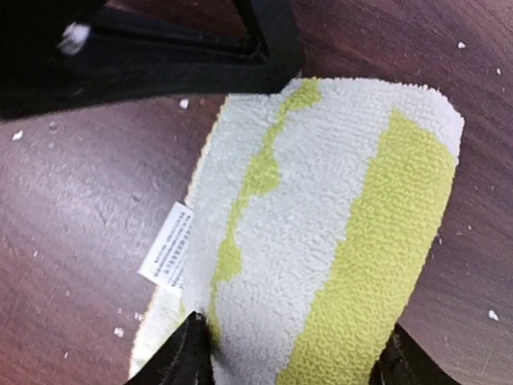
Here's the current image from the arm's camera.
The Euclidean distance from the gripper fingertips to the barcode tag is 5.3 centimeters.
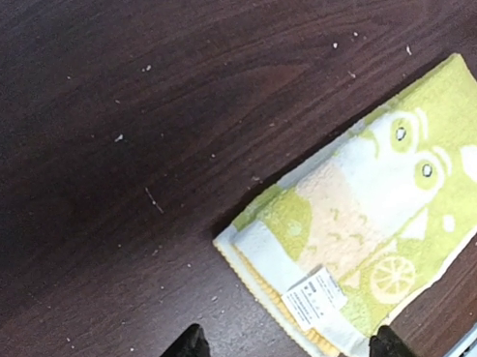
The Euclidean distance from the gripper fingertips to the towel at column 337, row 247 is 11.2 centimeters.
